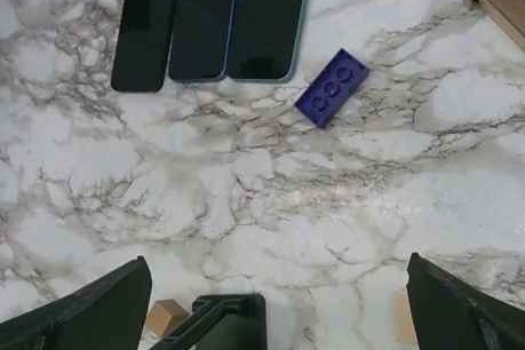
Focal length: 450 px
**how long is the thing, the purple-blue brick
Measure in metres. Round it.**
0.06 metres

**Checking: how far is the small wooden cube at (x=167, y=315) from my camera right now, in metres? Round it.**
0.41 metres

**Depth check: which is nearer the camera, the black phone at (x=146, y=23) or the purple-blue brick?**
the purple-blue brick

